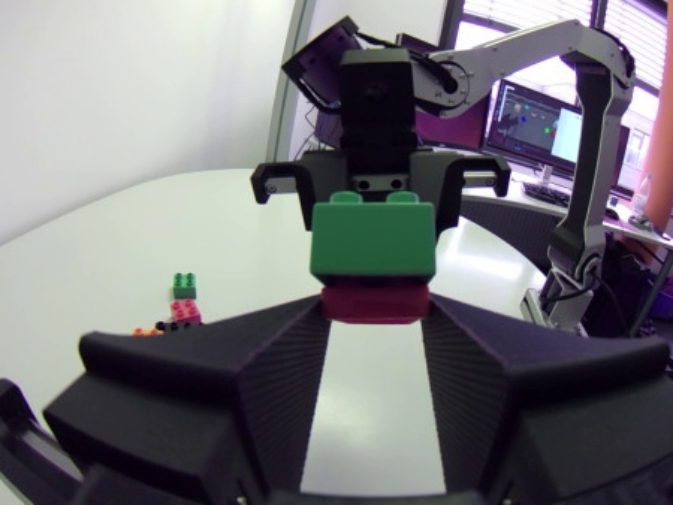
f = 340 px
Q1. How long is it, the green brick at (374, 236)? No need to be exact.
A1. 3 cm

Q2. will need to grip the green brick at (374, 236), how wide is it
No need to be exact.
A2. 2 cm

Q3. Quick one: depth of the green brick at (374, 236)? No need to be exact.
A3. 9 cm

